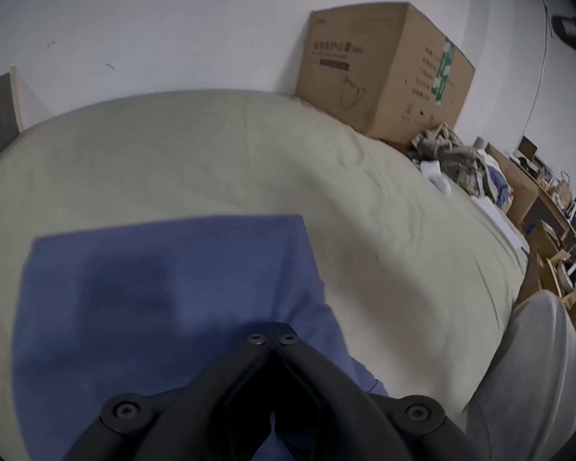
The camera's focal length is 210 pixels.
How far does the camera sit from the surface at x=339, y=173? In cm, please. 34.2 cm.
Camera distance of the surface at x=412, y=70? In cm, please. 47.7 cm.
Determine whether the surface at x=266, y=150 is positioned farther from the camera than the surface at x=139, y=172. (Y/N) Y.
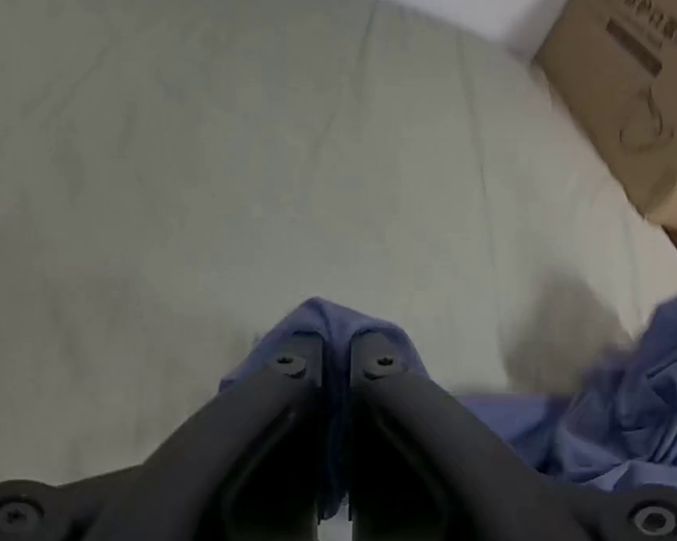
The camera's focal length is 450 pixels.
How far does the camera sit from the surface at x=254, y=227? In cm, please. 39.6 cm.
Camera distance of the surface at x=434, y=280? In cm, please. 43.9 cm.
Determine whether the surface at x=226, y=22 is positioned farther from the camera than the surface at x=438, y=29. (Y/N) N.
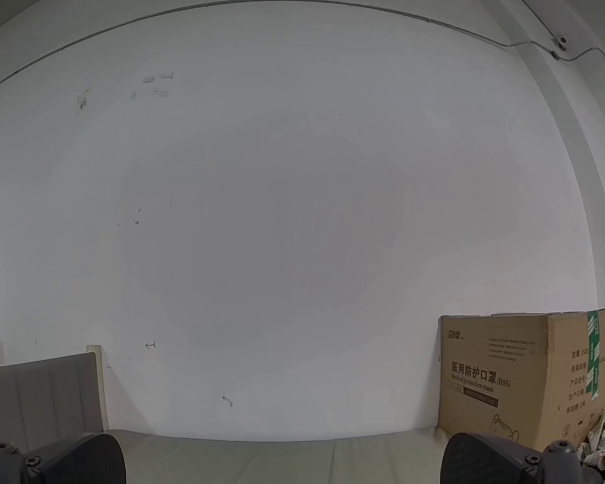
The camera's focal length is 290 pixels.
How far does the camera sit from the surface at x=278, y=184? In cm, please. 125.0 cm.
Camera distance of the surface at x=441, y=237? In cm, please. 123.5 cm.
Determine whether the surface at x=201, y=423 is positioned farther from the camera than the surface at x=301, y=63. (Y/N) N.
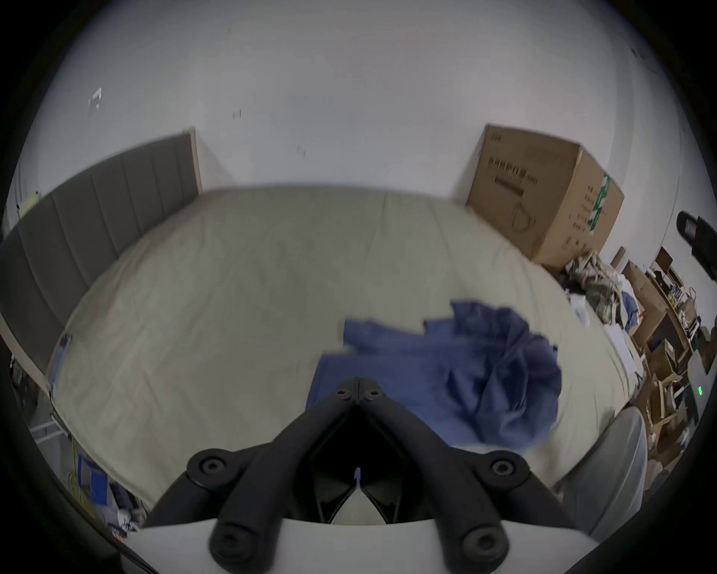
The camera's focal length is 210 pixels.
How far does the camera sit from the surface at x=492, y=210? In cm, please. 84.8 cm.
Camera distance of the surface at x=328, y=257? In cm, please. 46.4 cm.
Determine whether the surface at x=290, y=250 is positioned farther from the camera than the surface at x=311, y=292. (Y/N) Y.
